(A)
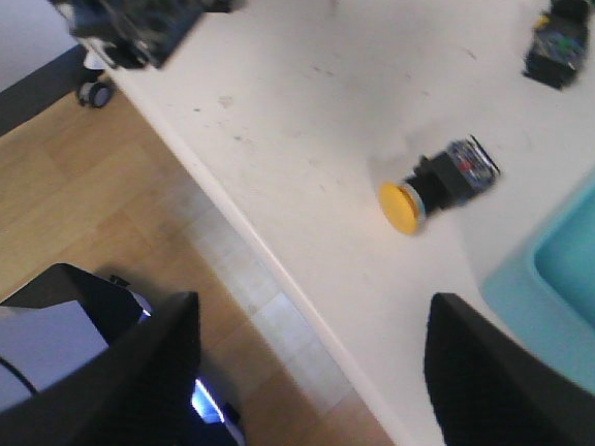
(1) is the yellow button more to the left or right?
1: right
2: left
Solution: 1
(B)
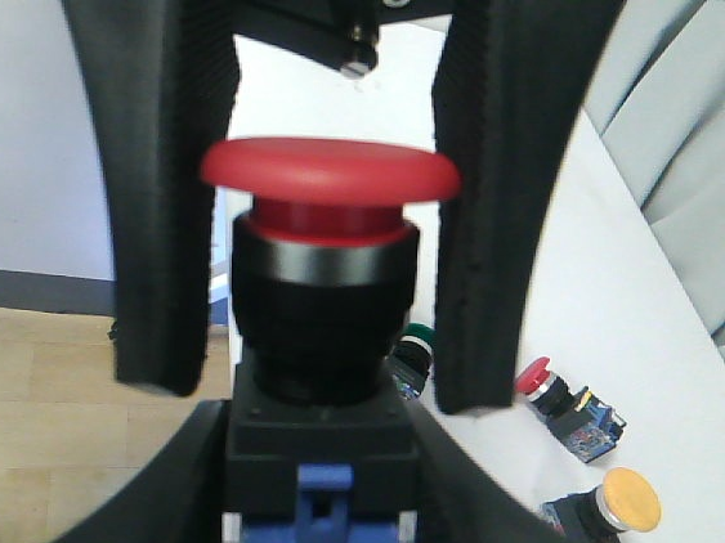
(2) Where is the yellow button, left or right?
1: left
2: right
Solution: 2
